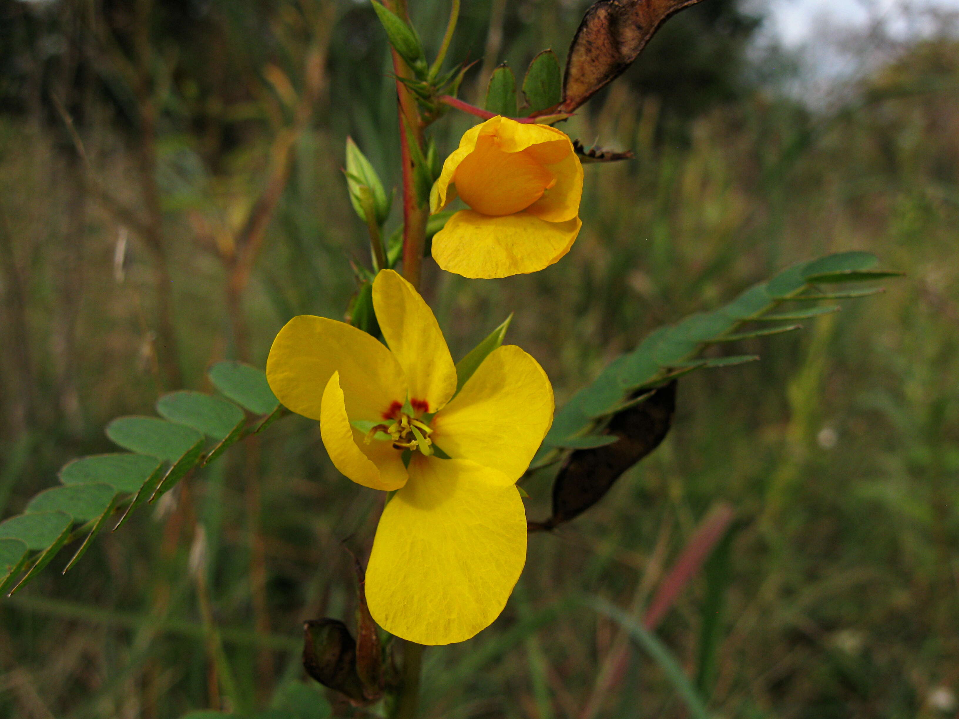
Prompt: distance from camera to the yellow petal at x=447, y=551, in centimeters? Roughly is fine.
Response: 8 cm

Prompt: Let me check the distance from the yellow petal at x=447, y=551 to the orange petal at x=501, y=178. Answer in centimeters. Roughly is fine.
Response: 4 cm

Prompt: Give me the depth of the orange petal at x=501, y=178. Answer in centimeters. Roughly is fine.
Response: 8 cm

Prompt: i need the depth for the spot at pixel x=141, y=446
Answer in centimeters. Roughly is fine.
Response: 9 cm

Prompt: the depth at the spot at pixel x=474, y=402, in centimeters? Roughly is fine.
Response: 8 cm

